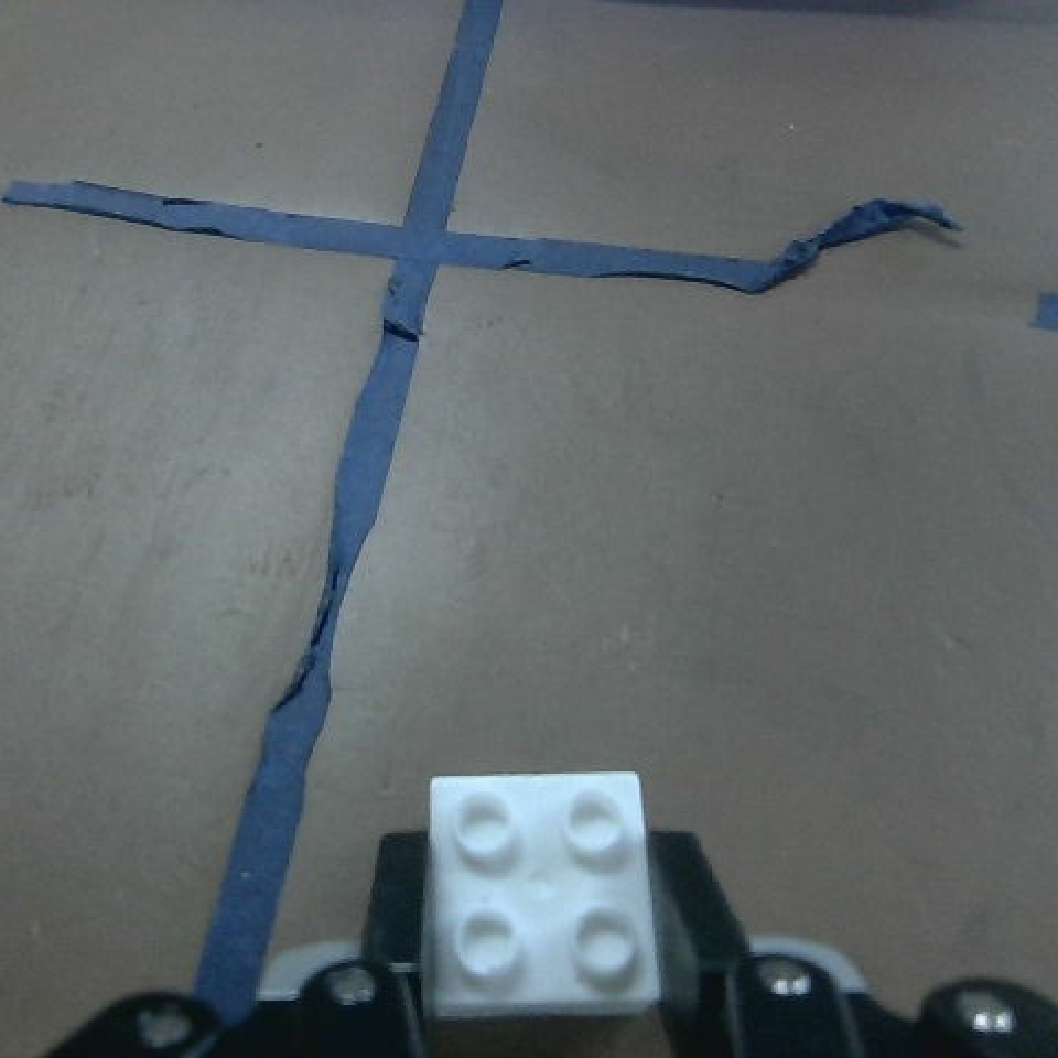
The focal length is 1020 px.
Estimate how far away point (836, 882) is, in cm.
16.3
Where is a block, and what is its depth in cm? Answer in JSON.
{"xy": [538, 913], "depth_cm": 14.3}
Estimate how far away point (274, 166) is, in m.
0.249
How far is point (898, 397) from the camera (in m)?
0.210
